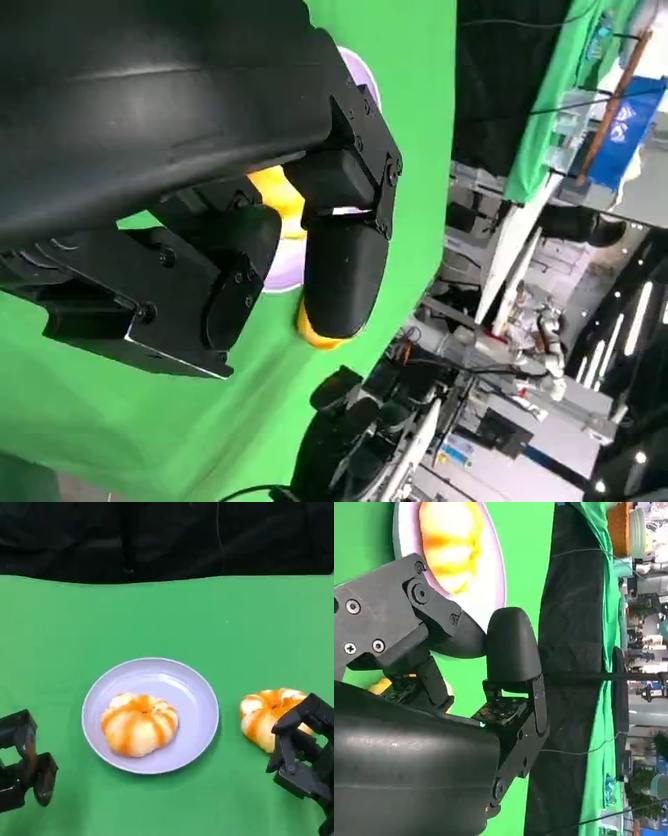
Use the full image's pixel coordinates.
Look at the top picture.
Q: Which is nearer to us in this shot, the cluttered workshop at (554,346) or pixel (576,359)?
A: the cluttered workshop at (554,346)
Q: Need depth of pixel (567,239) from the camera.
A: about 300.1 cm
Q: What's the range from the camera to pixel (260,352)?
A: about 41.0 cm
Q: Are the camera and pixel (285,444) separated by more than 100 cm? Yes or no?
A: no
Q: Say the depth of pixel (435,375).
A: about 283.4 cm
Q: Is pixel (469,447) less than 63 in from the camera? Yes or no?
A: no
